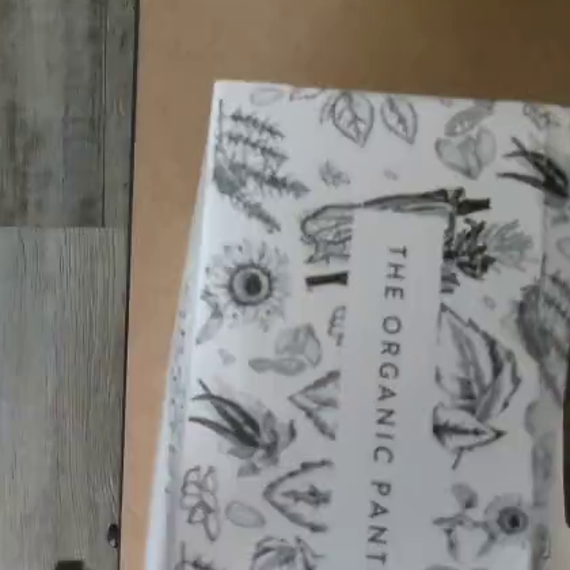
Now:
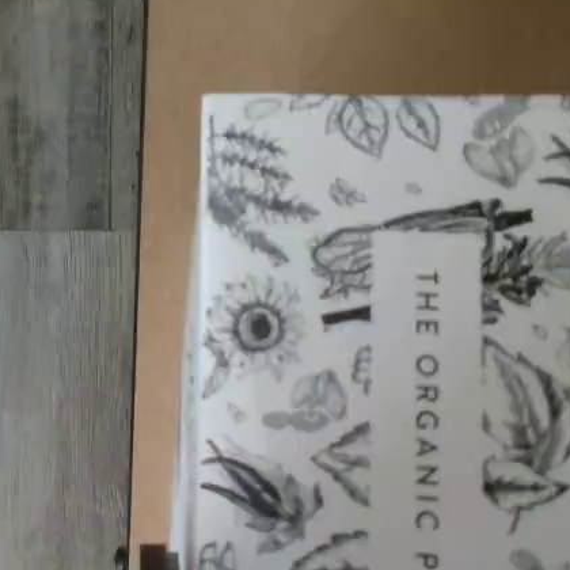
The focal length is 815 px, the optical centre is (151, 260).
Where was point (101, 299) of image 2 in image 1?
[94, 292]
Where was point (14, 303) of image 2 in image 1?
[11, 296]
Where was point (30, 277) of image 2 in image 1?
[27, 271]
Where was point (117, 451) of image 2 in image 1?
[110, 436]
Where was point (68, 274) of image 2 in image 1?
[63, 269]
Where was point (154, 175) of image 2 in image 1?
[145, 172]
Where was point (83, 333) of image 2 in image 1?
[77, 324]
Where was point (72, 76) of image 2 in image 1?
[67, 81]
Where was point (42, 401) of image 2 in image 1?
[38, 389]
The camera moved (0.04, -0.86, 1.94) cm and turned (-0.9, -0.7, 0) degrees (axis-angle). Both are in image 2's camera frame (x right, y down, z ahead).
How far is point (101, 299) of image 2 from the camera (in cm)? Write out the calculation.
Match in image 1: (94, 292)
Lens distortion: small
Without the rotation = (94, 292) rotated by (0.9, 0.7, 0) degrees = (104, 279)
Parallax in y = 279 - 299 = -20 px
Pixels from centre = 279 - 260 = 19 px
Depth = (focal length * move down - pixels from centre * move ahead) / parallax = (815 * (-0.86) - 19 * 1.94) / (-20) = (-700.9 - 36.86) / (-20) = -737.76 / (-20) = 36.9 cm
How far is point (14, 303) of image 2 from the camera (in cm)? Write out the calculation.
Match in image 1: (11, 296)
Lens distortion: small
Without the rotation = (11, 296) rotated by (0.9, 0.7, 0) degrees = (21, 283)
Parallax in y = 283 - 303 = -20 px
Pixels from centre = 283 - 260 = 23 px
Depth = (focal length * move down - pixels from centre * move ahead) / parallax = (815 * (-0.86) - 23 * 1.94) / (-20) = (-700.9 - 44.62) / (-20) = -745.52 / (-20) = 37.3 cm
